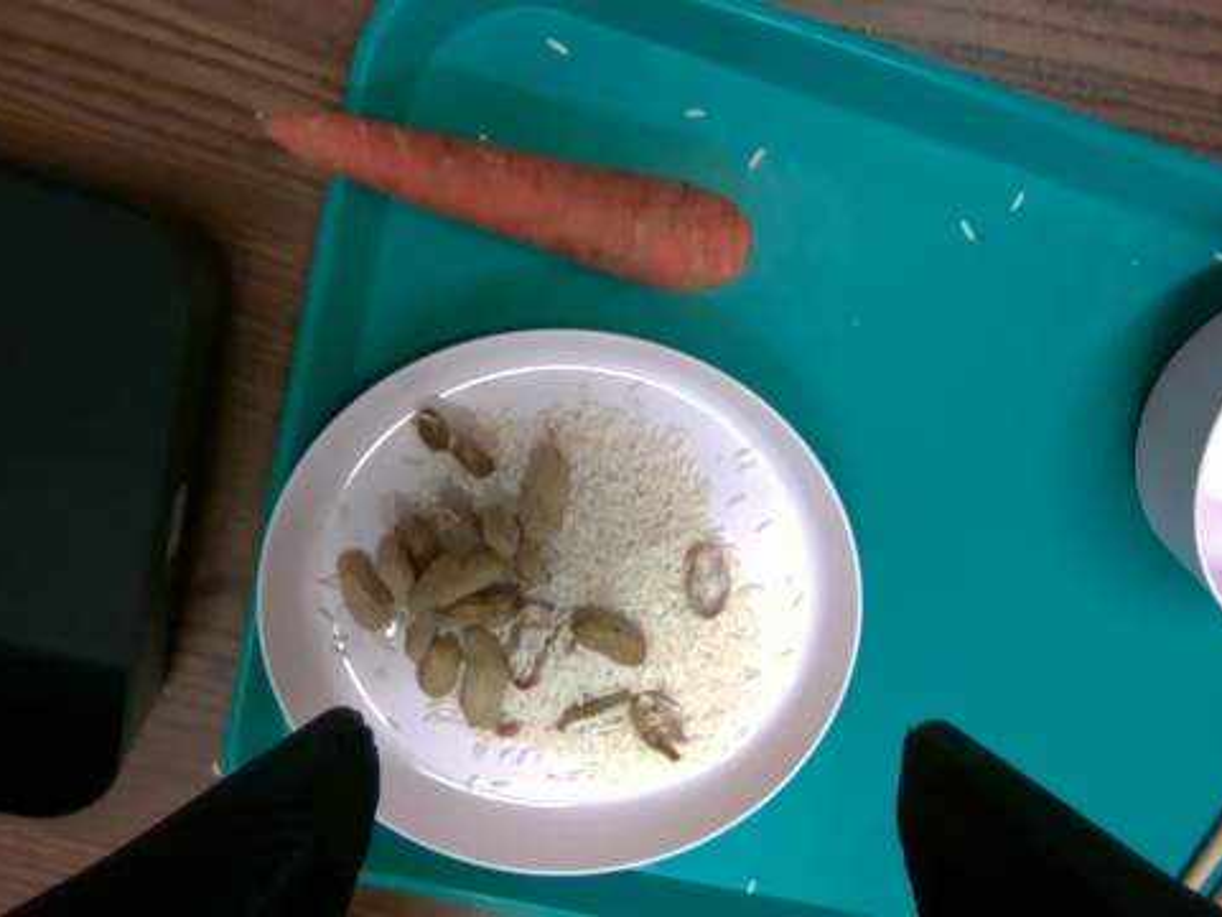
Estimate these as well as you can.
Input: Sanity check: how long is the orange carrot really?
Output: ~127 millimeters.
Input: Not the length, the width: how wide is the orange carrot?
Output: ~21 millimeters.
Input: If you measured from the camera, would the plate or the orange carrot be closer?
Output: The orange carrot.
